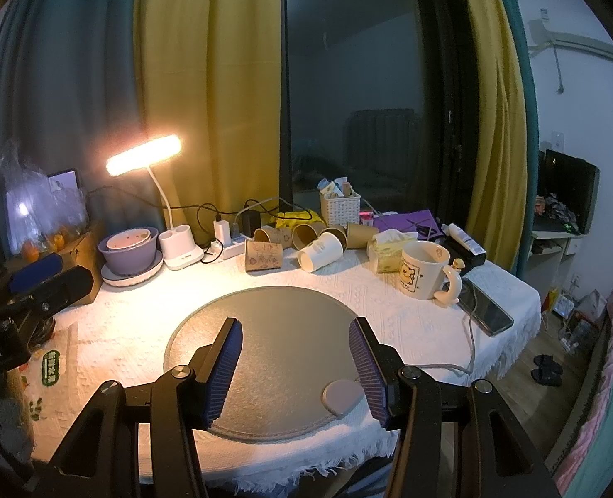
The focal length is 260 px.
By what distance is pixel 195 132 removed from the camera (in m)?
0.542

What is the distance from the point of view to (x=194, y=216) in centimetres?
62.5

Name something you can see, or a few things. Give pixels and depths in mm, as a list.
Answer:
- phone (489, 312): 373 mm
- round mat (273, 329): 389 mm
- white cup (319, 252): 541 mm
- tabletop (402, 316): 409 mm

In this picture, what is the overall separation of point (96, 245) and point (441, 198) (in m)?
1.345

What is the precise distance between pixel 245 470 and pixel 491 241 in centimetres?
121.6

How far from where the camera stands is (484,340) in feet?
1.074

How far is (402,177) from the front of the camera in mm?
1098

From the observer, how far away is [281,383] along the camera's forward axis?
294 millimetres

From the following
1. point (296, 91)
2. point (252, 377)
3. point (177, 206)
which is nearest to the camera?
point (252, 377)

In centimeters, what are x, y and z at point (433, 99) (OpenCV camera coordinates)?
(63.3, -74.0, 99.7)

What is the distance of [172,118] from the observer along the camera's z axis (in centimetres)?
48.7

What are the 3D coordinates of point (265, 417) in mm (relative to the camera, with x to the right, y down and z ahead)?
(-46, 194, 248)

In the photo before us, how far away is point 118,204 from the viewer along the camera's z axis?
543 millimetres

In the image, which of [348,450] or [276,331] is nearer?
[348,450]

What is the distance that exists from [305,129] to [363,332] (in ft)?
2.644

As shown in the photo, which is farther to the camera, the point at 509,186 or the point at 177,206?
the point at 509,186

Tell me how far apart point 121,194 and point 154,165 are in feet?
0.449

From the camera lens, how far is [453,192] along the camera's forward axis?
41.89 inches
